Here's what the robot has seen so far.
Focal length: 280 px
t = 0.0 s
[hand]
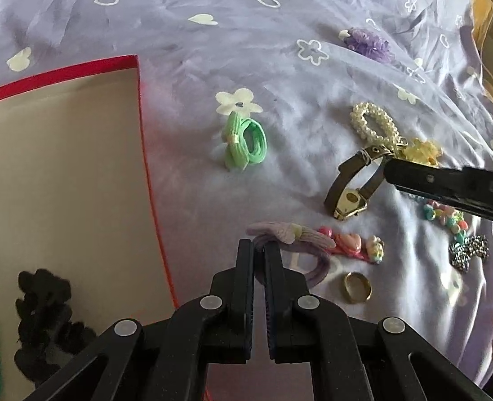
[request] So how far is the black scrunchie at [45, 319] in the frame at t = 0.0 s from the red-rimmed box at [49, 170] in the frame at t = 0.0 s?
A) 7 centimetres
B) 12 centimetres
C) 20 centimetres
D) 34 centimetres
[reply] B
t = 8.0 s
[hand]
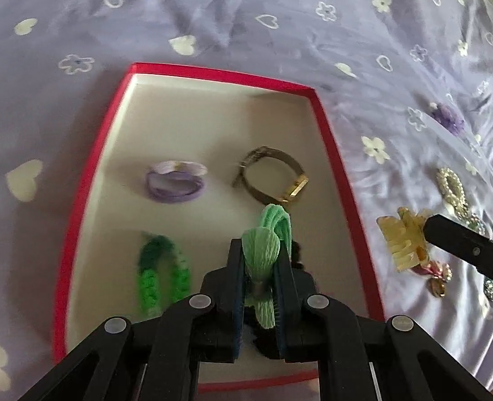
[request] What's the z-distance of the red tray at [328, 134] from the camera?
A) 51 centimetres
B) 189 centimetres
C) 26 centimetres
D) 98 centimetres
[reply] C
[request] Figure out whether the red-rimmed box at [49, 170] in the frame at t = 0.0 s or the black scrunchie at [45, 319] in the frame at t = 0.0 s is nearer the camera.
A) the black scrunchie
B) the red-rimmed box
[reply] A
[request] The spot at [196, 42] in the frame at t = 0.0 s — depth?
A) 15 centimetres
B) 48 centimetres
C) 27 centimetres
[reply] C
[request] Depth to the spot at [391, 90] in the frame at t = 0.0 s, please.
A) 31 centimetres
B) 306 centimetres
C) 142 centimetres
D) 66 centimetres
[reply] A
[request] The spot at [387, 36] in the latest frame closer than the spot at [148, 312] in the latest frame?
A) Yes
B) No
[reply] B
